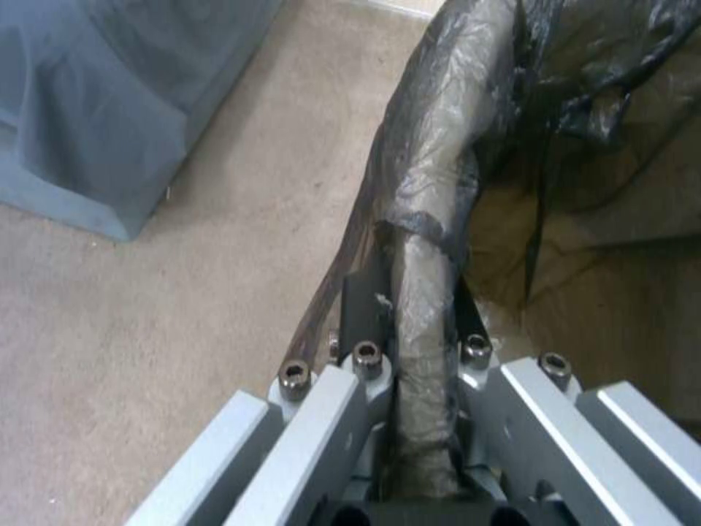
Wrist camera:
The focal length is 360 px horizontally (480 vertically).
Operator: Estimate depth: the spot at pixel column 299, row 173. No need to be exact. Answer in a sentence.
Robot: Relative to the camera, the spot at pixel column 299, row 173 sits at a depth of 69 cm.
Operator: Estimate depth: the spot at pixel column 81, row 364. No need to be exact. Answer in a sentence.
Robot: Relative to the camera, the spot at pixel column 81, row 364 sits at a depth of 49 cm.
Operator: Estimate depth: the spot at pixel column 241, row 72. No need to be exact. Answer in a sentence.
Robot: Relative to the camera, the spot at pixel column 241, row 72 sits at a depth of 82 cm.
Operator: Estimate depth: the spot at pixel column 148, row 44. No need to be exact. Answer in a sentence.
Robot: Relative to the camera, the spot at pixel column 148, row 44 sits at a depth of 46 cm.
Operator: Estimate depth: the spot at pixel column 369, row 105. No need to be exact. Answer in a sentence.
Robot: Relative to the camera, the spot at pixel column 369, row 105 sits at a depth of 80 cm.
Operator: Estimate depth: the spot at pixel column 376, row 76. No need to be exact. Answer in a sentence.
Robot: Relative to the camera, the spot at pixel column 376, row 76 sits at a depth of 86 cm.
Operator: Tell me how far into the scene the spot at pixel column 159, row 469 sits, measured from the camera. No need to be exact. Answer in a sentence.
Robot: As far as I can tell, the spot at pixel column 159, row 469 is 44 cm from the camera.
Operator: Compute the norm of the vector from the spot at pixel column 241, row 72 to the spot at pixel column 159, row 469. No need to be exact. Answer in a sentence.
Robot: The direct distance between the spot at pixel column 241, row 72 and the spot at pixel column 159, row 469 works out to 65 cm.
